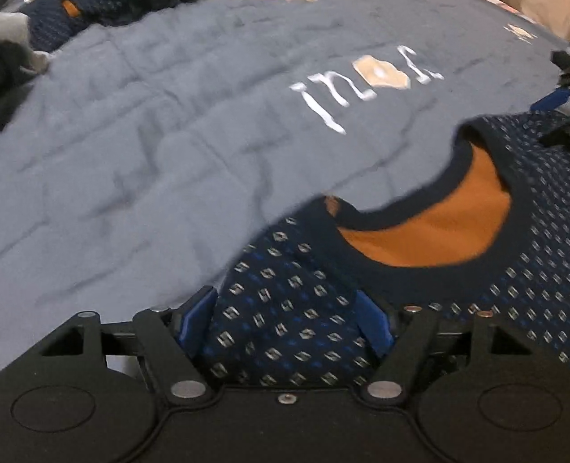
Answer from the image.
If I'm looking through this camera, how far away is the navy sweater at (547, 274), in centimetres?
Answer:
Roughly 16 centimetres.
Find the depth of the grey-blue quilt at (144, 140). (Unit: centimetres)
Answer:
Roughly 23 centimetres.
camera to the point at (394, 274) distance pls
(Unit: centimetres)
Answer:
Roughly 16 centimetres.
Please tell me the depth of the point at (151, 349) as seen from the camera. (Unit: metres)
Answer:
Roughly 0.08 metres.
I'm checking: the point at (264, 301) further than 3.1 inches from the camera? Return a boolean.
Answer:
True
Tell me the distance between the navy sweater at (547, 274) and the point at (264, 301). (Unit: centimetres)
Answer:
Roughly 17 centimetres.
